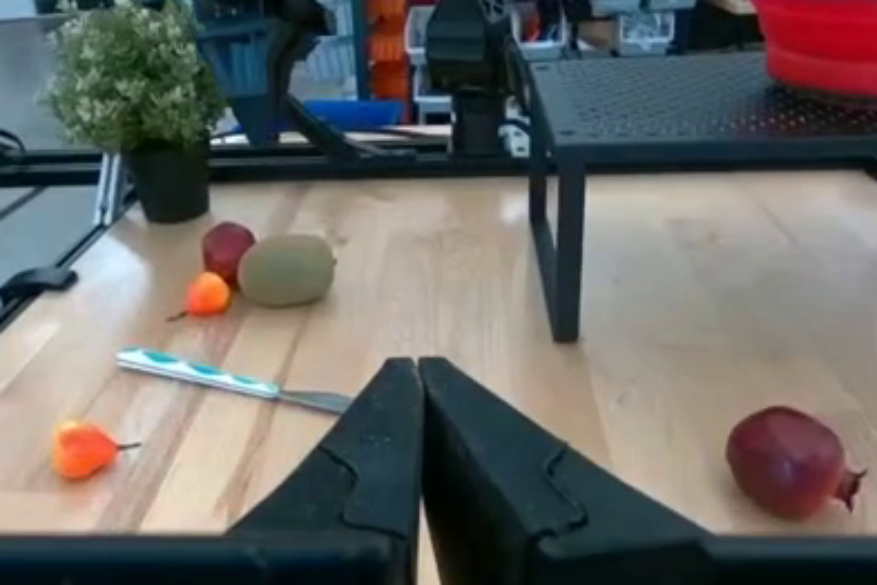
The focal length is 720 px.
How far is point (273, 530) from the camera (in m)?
0.057
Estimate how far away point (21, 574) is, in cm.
3.4
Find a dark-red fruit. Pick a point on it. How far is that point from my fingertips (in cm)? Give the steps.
Where the fingertips would meet: pixel (414, 385), depth: about 10.9 cm
Dark-red fruit: pixel (782, 447), depth: about 32.0 cm
Ahead = object depth - fingertip depth = 32.0 - 10.9 = 21.1 cm
Right of the fingertips: about 18.6 cm
Down from the fingertips: about 6.5 cm
Distance = sqrt(ahead^2 + right^2 + down^2) = sqrt(21.1^2 + 18.6^2 + 6.5^2) = 28.9 cm
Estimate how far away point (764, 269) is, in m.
0.538
